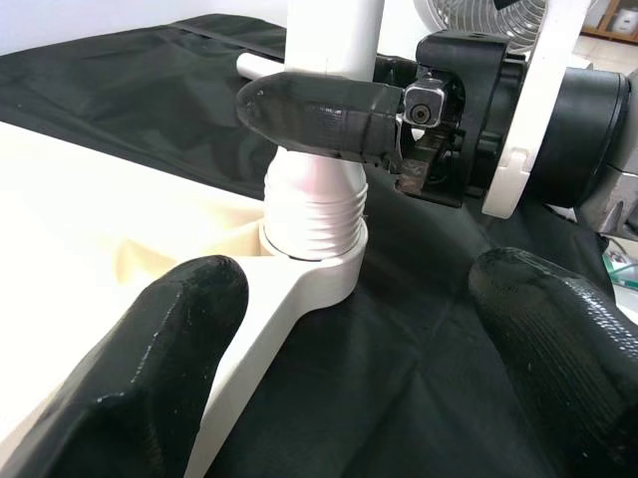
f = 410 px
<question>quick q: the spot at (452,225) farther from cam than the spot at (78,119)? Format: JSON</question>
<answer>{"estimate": false}</answer>
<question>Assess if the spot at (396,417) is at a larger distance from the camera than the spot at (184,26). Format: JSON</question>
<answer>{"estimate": false}</answer>
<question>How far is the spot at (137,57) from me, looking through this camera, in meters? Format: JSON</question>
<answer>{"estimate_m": 0.446}</answer>
